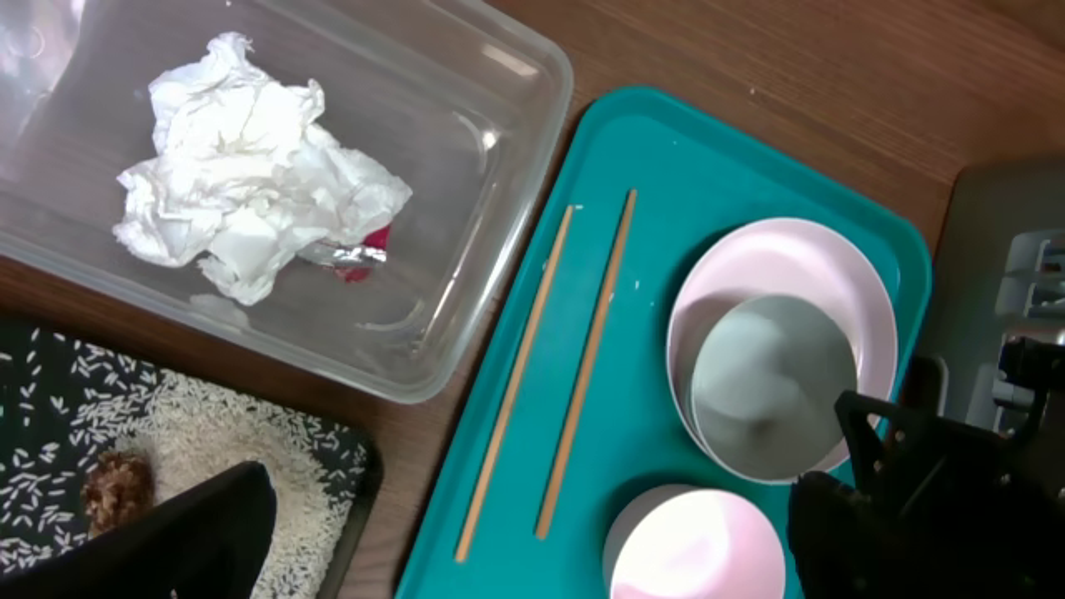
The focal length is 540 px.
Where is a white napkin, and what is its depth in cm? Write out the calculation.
Location: (253, 188)
Opposite edges: (150, 260), (324, 105)
Size in the image = √((324 - 150)² + (260 - 105)²) = 233 px
Physical size ≈ 11.5 cm
Depth = focal length · physical size / size in the image = 540 · 11.5 / 233 = 26.7 cm
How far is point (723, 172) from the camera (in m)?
0.390
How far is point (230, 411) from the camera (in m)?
0.311
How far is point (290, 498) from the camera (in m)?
0.315
